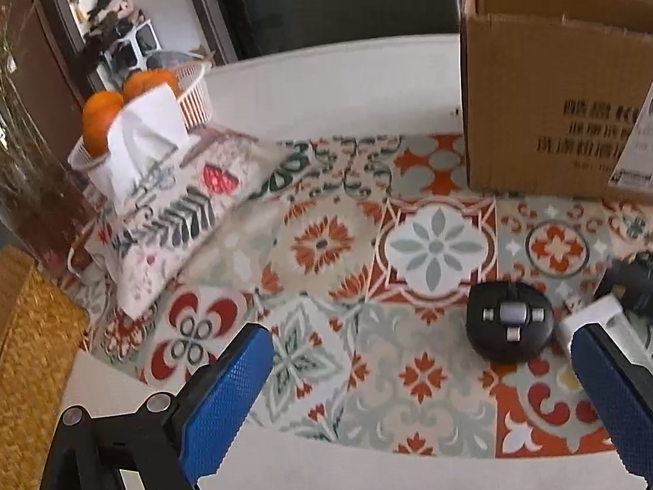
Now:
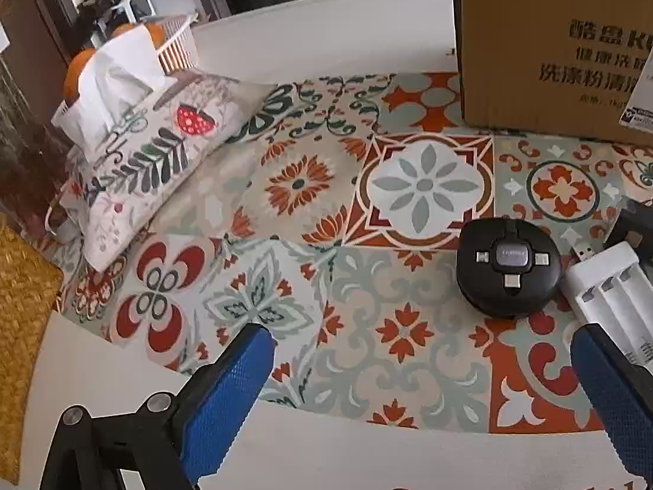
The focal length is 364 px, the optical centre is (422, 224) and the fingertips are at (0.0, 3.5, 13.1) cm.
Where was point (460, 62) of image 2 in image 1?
[465, 128]
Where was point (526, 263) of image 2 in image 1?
[525, 319]
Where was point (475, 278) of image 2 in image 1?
[482, 330]
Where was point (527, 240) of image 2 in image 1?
[525, 300]
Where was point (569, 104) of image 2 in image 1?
[563, 170]
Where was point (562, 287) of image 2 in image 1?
[556, 335]
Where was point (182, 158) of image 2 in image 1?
[209, 215]
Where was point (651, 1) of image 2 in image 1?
[637, 79]
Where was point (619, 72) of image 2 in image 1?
[608, 142]
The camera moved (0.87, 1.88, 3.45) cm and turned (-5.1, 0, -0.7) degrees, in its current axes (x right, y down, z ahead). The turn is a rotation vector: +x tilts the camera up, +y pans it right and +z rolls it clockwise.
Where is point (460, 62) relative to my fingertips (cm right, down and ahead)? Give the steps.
In image 1: (465, 128)
Lens distortion: too large to triangulate
Depth by eye ≈ 22.8 cm
Right of the camera ≈ 2.6 cm
Down from the camera ≈ -10.9 cm
Offset = (right, down, depth) - fingertips = (2.6, -10.9, 22.8) - (0.0, 3.5, 13.1) = (2.6, -14.4, 9.7) cm
Would the fingertips close on that exact spot? no
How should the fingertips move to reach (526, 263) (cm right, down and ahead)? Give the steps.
In image 1: (525, 319)
Lens distortion: too large to triangulate
Depth by eye ≈ 17.1 cm
Right of the camera ≈ 5.1 cm
Down from the camera ≈ 1.9 cm
Offset = (right, down, depth) - fingertips = (5.1, 1.9, 17.1) - (0.0, 3.5, 13.1) = (5.1, -1.6, 4.0) cm
Would the fingertips close on that exact spot? no
